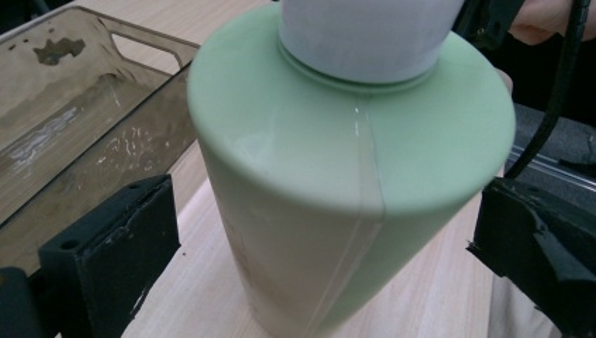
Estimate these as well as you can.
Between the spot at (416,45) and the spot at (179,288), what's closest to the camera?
the spot at (416,45)
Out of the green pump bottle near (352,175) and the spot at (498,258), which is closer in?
the green pump bottle near (352,175)
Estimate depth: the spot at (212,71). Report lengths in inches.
2.9 inches
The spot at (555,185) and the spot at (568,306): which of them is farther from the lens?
the spot at (555,185)
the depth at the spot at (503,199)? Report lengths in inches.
3.1 inches
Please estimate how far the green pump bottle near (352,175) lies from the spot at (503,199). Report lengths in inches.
1.9 inches
